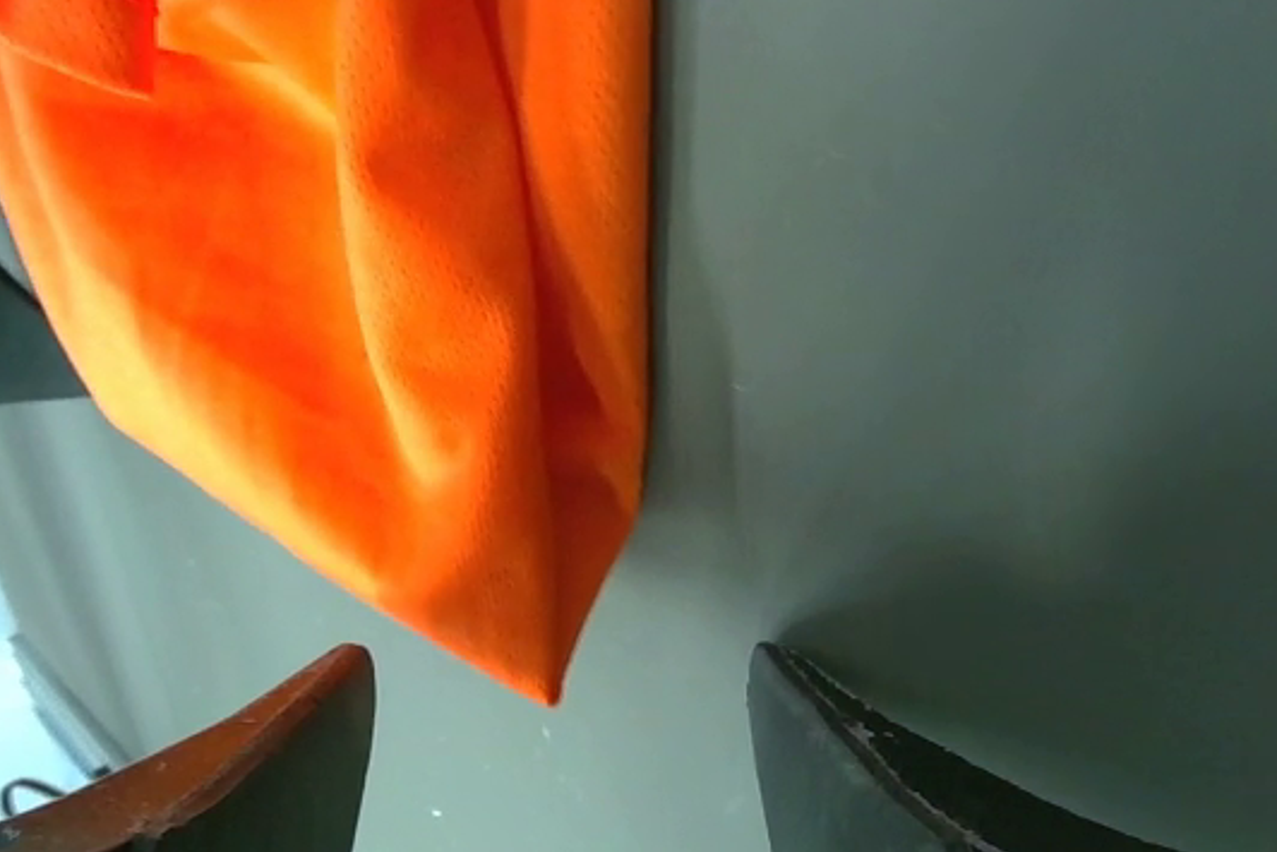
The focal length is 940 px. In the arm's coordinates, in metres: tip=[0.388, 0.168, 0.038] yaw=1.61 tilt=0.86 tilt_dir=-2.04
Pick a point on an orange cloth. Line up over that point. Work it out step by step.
Orange cloth: at (294, 111)
Where the gripper would land: (562, 661)
Gap right in the picture ≈ -0.070 m
Gap up in the picture ≈ 0.076 m
Picture right, in the arm's axes = (cos(yaw), sin(yaw)) = (cos(1.61), sin(1.61)) = (-0.039, 0.999)
Picture up, in the arm's axes = (-sin(yaw), cos(yaw)) = (-0.999, -0.039)
Move = gap right × picture right + gap up × picture up = -0.070 × (-0.039, 0.999) + 0.076 × (-0.999, -0.039) = (-0.073, -0.073) m
Goal = tip + move = (0.388, 0.168) + (-0.073, -0.073) = (0.315, 0.095) m
Length of the move = √((-0.073)² + (-0.073)²) = 0.103 m
Lined up before moving (within 0.02 m)? 0.103 ≥ 0.02, so no
